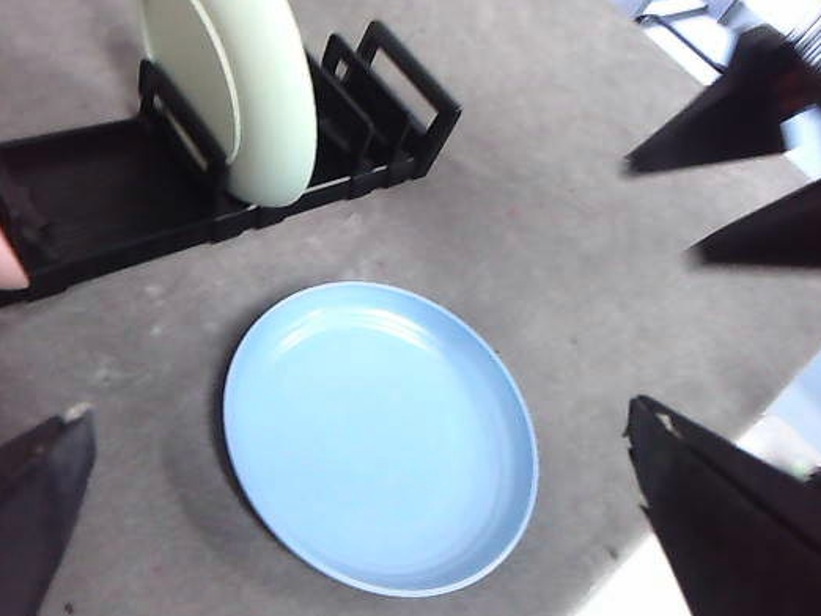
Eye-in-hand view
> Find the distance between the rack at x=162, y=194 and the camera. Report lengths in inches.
20.0 inches
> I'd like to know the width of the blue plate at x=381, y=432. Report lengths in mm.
201 millimetres
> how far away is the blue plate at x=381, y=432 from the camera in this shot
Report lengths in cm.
45.2 centimetres
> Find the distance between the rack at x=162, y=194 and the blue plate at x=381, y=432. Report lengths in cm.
22.7 centimetres
